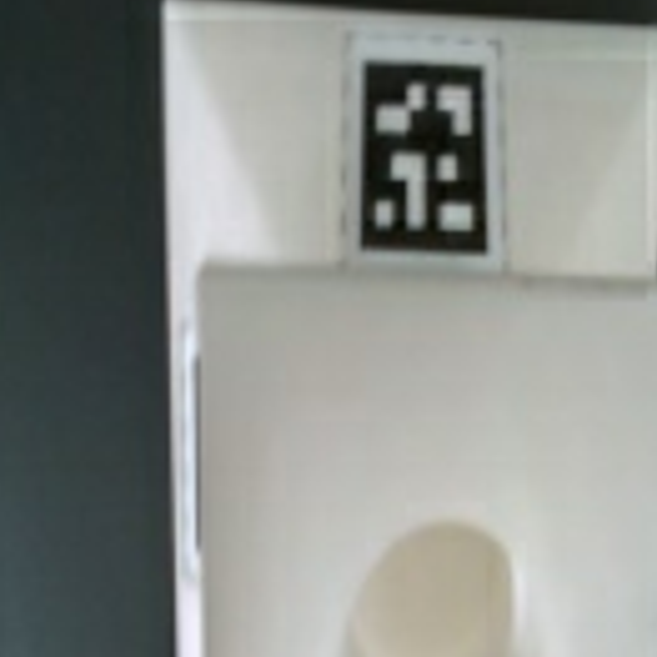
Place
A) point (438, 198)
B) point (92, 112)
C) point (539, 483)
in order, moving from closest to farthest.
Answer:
point (539, 483), point (438, 198), point (92, 112)

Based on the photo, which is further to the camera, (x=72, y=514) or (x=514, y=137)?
(x=72, y=514)

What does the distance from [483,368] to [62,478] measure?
9.9 centimetres

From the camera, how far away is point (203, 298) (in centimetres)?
8.5

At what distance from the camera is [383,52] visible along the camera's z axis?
132mm

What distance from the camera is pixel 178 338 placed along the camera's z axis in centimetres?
14.9

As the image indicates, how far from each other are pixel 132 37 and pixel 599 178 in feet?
0.27

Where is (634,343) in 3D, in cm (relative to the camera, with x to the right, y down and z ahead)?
(3.3, 0.1, 8.4)

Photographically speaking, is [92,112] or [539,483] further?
[92,112]

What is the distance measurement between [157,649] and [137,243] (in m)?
0.05

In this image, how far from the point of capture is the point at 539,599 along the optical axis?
0.288 feet

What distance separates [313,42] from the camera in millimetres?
134

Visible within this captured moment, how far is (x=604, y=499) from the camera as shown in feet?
0.28

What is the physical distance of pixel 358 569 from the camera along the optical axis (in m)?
0.09

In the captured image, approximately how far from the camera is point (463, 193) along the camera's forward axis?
0.13m

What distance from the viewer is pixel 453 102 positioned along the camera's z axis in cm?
13.0

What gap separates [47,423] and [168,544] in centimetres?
2.6

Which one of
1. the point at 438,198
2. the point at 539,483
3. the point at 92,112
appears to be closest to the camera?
the point at 539,483

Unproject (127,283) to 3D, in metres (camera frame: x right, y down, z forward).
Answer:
(-0.037, -0.005, 0.151)

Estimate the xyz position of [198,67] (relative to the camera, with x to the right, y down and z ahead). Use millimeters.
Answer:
(-22, -24, 136)

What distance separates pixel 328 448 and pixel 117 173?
0.08 m

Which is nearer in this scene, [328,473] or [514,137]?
[328,473]

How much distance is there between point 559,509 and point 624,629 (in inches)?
0.45
